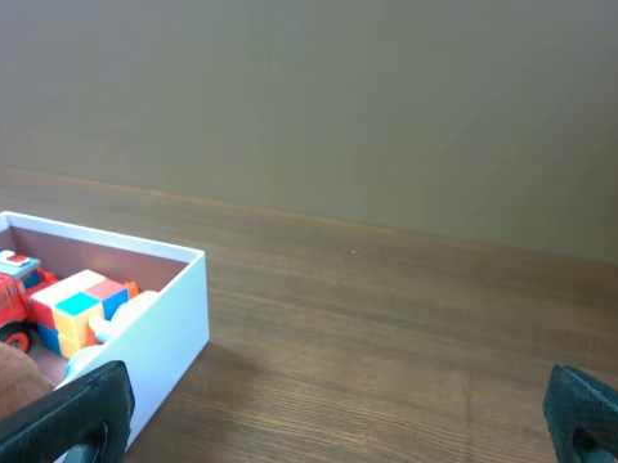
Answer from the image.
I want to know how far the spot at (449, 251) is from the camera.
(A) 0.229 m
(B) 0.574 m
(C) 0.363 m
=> B
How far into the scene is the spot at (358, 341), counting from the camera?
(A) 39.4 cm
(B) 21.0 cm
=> A
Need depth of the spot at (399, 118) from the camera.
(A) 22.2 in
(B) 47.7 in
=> A
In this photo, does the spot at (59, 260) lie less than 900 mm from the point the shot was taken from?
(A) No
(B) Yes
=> B
